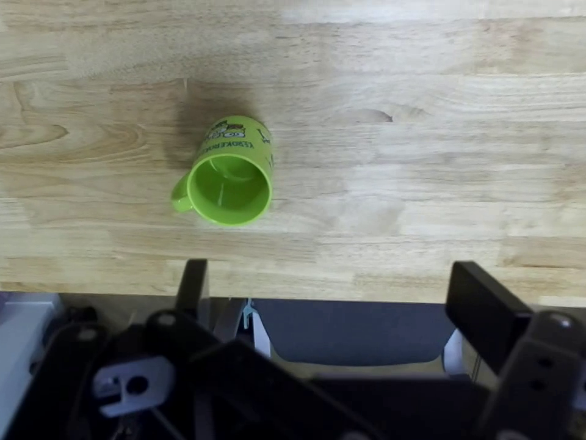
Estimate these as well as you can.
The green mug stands 9.7 cm high.
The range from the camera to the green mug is 52.8 cm.
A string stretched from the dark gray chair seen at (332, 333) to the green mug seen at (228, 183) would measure 66.4 cm.
